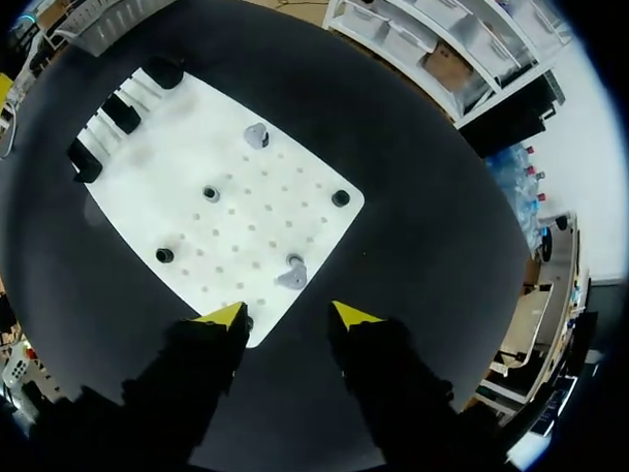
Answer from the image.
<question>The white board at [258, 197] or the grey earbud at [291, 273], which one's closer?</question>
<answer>the grey earbud</answer>
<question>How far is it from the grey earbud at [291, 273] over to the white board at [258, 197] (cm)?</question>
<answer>6.5 cm</answer>
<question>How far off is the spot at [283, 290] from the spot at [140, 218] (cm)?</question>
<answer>13.2 cm</answer>
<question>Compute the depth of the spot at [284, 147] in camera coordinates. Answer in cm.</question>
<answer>16.9 cm</answer>
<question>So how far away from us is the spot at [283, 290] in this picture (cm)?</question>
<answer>16.1 cm</answer>
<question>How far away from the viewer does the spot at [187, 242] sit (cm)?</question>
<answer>14.7 cm</answer>
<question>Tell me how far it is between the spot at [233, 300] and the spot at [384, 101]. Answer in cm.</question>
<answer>25.0 cm</answer>
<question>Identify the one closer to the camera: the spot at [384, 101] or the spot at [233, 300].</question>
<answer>the spot at [233, 300]</answer>
